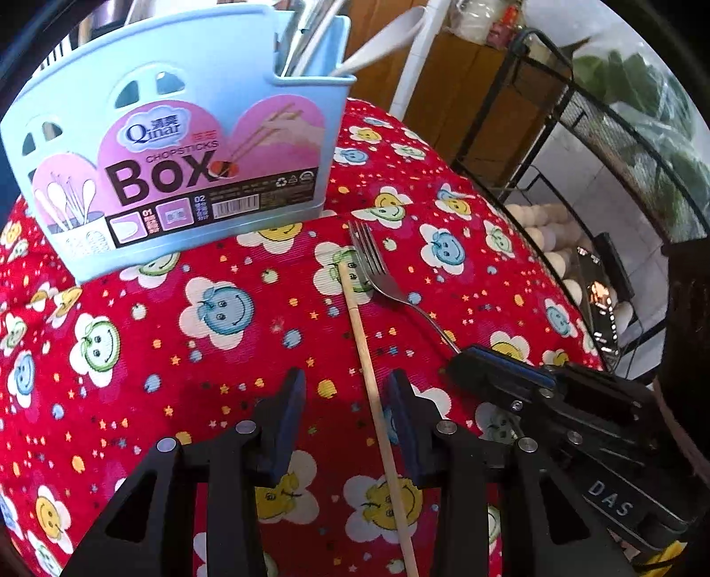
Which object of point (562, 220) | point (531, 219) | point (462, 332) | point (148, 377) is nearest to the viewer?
point (148, 377)

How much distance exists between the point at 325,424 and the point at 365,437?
19 mm

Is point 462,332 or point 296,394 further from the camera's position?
point 462,332

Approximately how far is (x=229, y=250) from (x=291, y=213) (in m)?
0.044

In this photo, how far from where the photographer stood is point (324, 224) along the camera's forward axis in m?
0.162

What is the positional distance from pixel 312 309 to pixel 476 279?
0.372 ft

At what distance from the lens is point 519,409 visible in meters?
0.093

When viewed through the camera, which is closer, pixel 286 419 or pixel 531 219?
pixel 286 419

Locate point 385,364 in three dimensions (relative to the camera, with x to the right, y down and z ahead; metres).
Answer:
(0.018, 0.030, 0.133)

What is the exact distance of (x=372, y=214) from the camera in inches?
6.92

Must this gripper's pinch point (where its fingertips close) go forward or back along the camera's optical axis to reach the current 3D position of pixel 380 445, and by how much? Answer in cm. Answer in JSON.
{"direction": "back", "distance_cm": 2.0}

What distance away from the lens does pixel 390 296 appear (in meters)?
0.148

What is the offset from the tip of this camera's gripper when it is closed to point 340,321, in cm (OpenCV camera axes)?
(-0.4, -2.6, 1.0)

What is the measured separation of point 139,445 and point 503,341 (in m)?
0.207

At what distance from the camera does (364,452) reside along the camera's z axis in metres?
0.109

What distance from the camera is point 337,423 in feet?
0.374

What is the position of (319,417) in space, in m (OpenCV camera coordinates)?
(-0.013, 0.050, 0.114)

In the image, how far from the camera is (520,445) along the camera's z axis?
0.209ft

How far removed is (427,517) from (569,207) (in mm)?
566

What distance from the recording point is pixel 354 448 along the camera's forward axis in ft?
0.358

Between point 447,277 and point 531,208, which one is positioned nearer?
point 447,277

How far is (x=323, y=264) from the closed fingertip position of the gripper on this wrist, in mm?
62

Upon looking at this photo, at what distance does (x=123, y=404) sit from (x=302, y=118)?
0.524 feet

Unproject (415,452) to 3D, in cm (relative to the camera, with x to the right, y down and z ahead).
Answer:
(1.9, 4.4, 7.1)

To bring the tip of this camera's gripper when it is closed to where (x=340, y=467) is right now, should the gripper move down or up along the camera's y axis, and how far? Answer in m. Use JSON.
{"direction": "down", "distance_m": 0.035}

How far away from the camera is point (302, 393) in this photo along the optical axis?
4.26 inches

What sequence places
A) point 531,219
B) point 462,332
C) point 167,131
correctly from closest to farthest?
point 167,131, point 462,332, point 531,219
